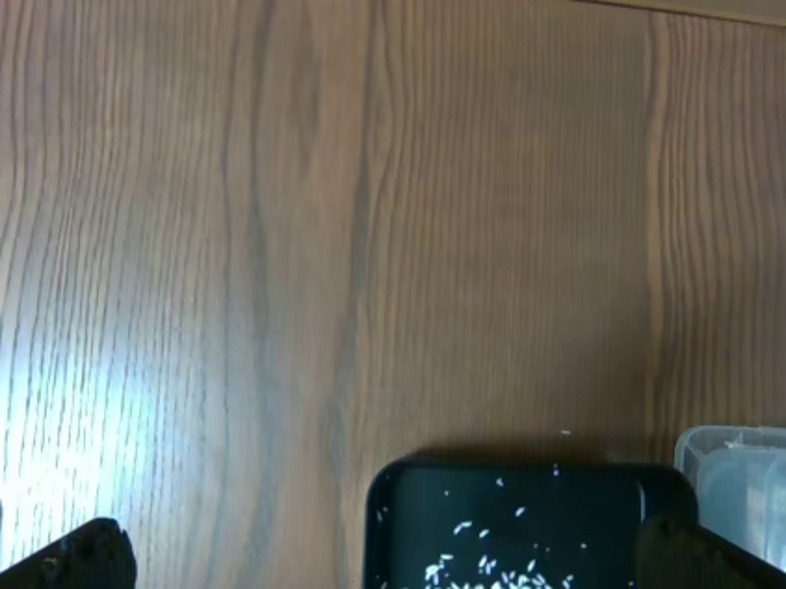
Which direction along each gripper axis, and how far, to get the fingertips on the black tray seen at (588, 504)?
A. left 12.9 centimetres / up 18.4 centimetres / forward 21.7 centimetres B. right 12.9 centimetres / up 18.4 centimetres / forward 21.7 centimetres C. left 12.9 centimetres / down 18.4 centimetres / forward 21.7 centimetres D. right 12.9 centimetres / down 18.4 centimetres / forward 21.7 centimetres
D.
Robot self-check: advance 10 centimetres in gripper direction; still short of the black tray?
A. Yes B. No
A.
